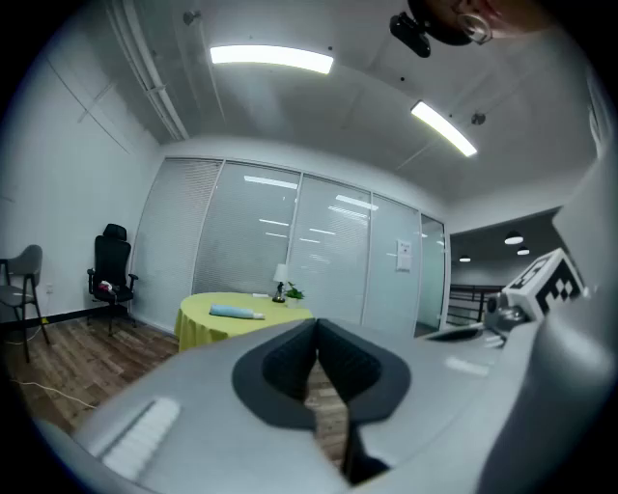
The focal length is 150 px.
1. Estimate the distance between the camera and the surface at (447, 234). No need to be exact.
2.5 m
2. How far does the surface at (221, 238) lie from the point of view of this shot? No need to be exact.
1.5 m
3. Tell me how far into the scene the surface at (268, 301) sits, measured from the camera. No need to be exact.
1.3 m
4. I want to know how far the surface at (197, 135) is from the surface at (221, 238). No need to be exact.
1.8 m
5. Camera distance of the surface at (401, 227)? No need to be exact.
2.2 m
